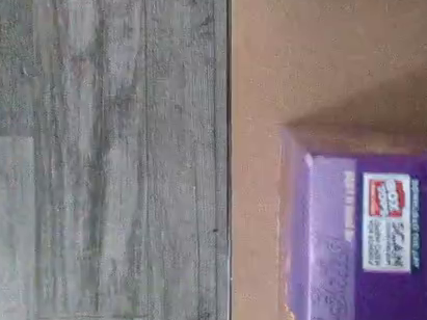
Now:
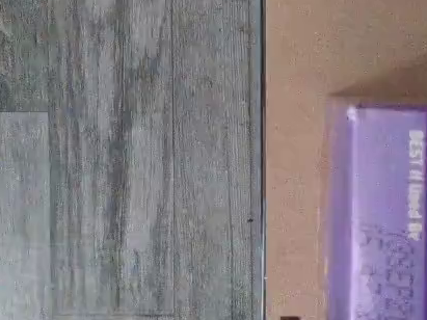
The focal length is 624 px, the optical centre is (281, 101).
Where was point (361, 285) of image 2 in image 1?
[314, 271]
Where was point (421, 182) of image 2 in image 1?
[352, 204]
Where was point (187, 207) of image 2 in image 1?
[159, 219]
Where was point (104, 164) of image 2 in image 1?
[84, 182]
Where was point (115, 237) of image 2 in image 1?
[94, 247]
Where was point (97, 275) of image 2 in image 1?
[77, 281]
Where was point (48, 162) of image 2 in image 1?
[33, 181]
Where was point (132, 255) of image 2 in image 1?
[109, 262]
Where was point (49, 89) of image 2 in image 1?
[34, 116]
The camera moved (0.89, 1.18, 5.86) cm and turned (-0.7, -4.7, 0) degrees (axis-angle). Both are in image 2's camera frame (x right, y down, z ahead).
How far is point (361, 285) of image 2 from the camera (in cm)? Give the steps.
Match in image 1: (314, 271)
Lens distortion: small
Without the rotation = (314, 271) rotated by (0.7, 4.7, 0) degrees = (365, 264)
Shift in y = 264 - 285 = -21 px
Pixels from centre = 264 - 101 = 163 px
Depth = (focal length × move down - pixels from centre × move ahead) / shift = (624 × 1.18 - 163 × 5.86) / (-21) = (736.32 - 955.18) / (-21) = -218.86 / (-21) = 10.4 cm
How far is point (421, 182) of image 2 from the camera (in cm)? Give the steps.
Match in image 1: (352, 204)
Lens distortion: small
Without the rotation = (352, 204) rotated by (0.7, 4.7, 0) degrees = (404, 197)
Shift in x = 404 - 421 = -17 px
Pixels from centre = 404 - 281 = 123 px
Depth = (focal length × move right - pixels from centre × move ahead) / shift = (624 × 0.89 - 123 × 5.86) / (-17) = (555.36 - 720.78) / (-17) = -165.42 / (-17) = 9.7 cm
